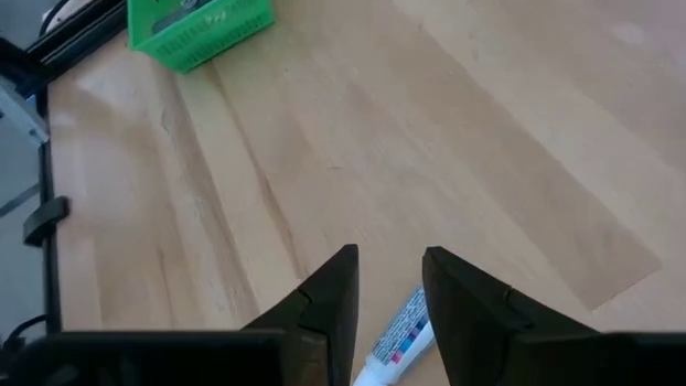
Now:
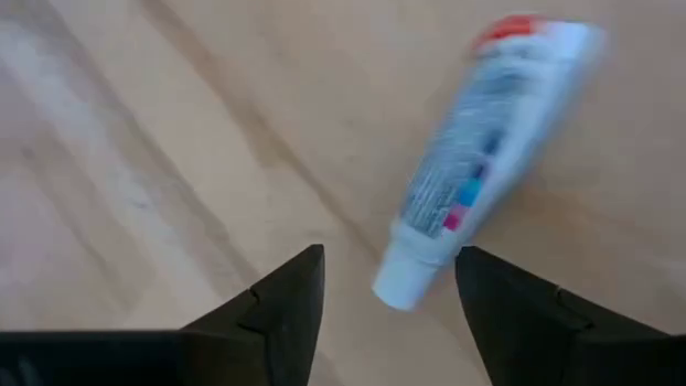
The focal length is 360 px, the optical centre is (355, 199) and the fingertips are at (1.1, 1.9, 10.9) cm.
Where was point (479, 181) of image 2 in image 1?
[409, 340]
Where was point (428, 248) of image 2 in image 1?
[382, 371]
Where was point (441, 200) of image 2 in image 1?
[391, 346]
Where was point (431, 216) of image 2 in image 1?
[385, 354]
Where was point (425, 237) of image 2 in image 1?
[381, 364]
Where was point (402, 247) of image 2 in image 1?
[368, 369]
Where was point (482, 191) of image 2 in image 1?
[410, 346]
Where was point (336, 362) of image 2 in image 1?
out of view
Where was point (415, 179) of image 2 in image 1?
[381, 334]
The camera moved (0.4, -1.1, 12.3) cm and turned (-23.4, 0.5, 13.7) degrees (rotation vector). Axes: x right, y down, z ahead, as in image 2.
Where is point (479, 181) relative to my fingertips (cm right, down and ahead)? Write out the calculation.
Match in image 1: (409, 340)
Lens distortion: small
With the camera's turn undone = (409, 340) rotated by (23.4, -0.5, -13.7) degrees = (415, 173)
Disparity in x = 415 − 479 = -64 px
Pixels from centre = 415 − 355 = 60 px
Depth = (focal length × move right − pixels from centre × move ahead) ÷ disparity = (360 × 0.4 − 60 × 12.3) ÷ (-64) = (144 − 738) ÷ (-64) = -594 ÷ (-64) = 9.3 cm
Right of the camera = (x − centre x) × depth ÷ focal length = (479 − 355) × 9.3 ÷ 360 = 3.2 cm
Down from the camera = (y − centre y) × depth ÷ focal length = (181 − 199) × 9.3 ÷ 360 = -0.5 cm
Offset = (right, down, depth) − fingertips = (3.2, -0.5, 9.3) − (1.1, 1.9, 10.9) = (2.1, -2.4, -1.6) cm
Is that point where the fingertips would close? no
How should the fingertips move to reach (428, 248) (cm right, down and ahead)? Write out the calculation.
Match in image 1: (382, 371)
Lens distortion: small
With the camera's turn undone = (382, 371) rotated by (23.4, -0.5, -13.7) degrees = (396, 204)
Disparity in y = 204 − 248 = -44 px
Pixels from centre = 204 − 199 = 5 px
Depth = (focal length × move down − pixels from centre × move ahead) ÷ disparity = (360 × (-1.1) − 5 × 12.3) ÷ (-44) = (-396 − 61.5) ÷ (-44) = -457.5 ÷ (-44) = 10.4 cm
Right of the camera = (x − centre x) × depth ÷ focal length = (428 − 355) × 10.4 ÷ 360 = 2.1 cm
Down from the camera = (y − centre y) × depth ÷ focal length = (248 − 199) × 10.4 ÷ 360 = 1.4 cm
Offset = (right, down, depth) − fingertips = (2.1, 1.4, 10.4) − (1.1, 1.9, 10.9) = (1.0, -0.5, -0.5) cm
Is that point where the fingertips would close? yes
